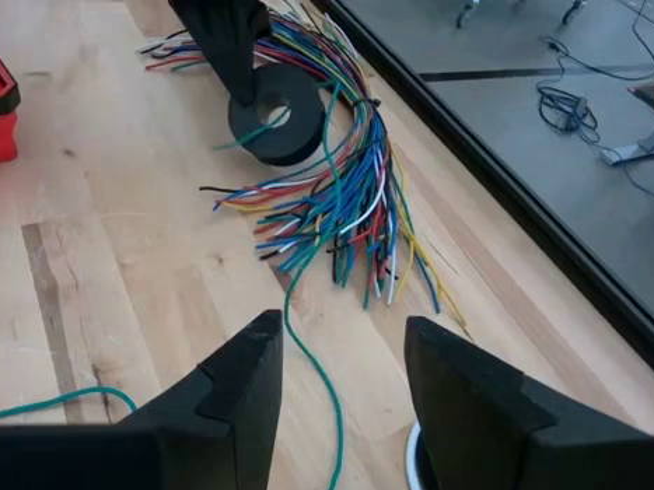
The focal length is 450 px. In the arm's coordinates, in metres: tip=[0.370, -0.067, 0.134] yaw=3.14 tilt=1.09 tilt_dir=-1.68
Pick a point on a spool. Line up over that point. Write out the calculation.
Spool: pixel (273, 119)
Spot straight below the gripper: (268, 486)
Offset right in the image ≈ -0.016 m
Offset up in the image ≈ 0.222 m
Image right, in the arm's axes = (cos(yaw), sin(yaw)) = (cos(3.14), sin(3.14)) = (-1.000, 0.002)
Image up, in the arm's axes = (-sin(yaw), cos(yaw)) = (-0.002, -1.000)
Move = offset right × image right + offset up × image up = -0.016 × (-1.000, 0.002) + 0.222 × (-0.002, -1.000) = (0.016, -0.222) m
Goal = tip + move = (0.370, -0.067) + (0.016, -0.222) = (0.386, -0.289) m
Distance to move = √(0.016² + (-0.222)²) = 0.223 m
Lined up already (within 0.02 m)? 0.223 ≥ 0.02, so no
